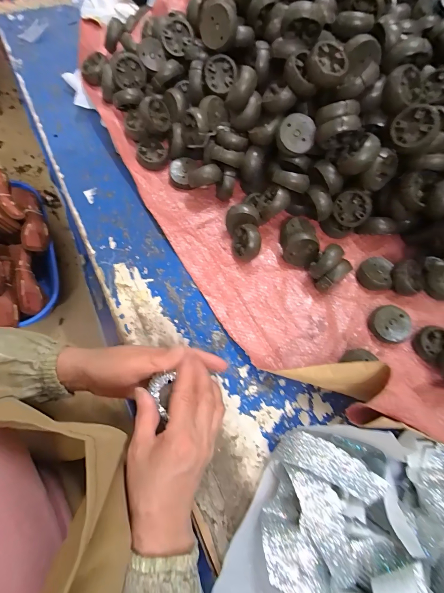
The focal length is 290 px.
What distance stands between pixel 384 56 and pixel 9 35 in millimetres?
718

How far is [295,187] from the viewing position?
400 mm

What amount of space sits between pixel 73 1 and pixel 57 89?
0.28 m

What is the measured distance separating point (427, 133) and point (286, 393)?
0.35m

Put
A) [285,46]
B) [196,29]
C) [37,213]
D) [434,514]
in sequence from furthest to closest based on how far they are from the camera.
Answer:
1. [37,213]
2. [196,29]
3. [285,46]
4. [434,514]

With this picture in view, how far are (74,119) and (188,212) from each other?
28.5 cm

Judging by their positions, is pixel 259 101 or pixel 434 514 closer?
pixel 434 514

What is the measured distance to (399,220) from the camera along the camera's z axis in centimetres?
43.5

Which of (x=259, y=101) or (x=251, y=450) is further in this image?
(x=259, y=101)

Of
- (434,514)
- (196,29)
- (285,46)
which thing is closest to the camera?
(434,514)

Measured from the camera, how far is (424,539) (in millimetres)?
277

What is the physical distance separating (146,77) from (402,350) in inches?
22.80

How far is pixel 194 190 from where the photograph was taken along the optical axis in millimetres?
482

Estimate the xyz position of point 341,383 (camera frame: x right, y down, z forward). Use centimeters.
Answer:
(13.1, 9.6, 32.1)

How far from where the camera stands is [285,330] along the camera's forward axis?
39.9 centimetres

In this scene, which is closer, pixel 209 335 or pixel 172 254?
pixel 209 335

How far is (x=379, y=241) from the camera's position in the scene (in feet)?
1.52

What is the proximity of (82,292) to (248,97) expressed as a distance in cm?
95.8

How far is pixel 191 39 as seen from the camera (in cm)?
46.0

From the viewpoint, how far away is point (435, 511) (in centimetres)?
29.0

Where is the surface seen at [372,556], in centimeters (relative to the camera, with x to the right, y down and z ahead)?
(14.0, 24.1, 27.2)

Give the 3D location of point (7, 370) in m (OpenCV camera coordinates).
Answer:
(-0.213, 0.073, 0.292)

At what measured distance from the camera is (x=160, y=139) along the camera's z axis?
1.620 feet
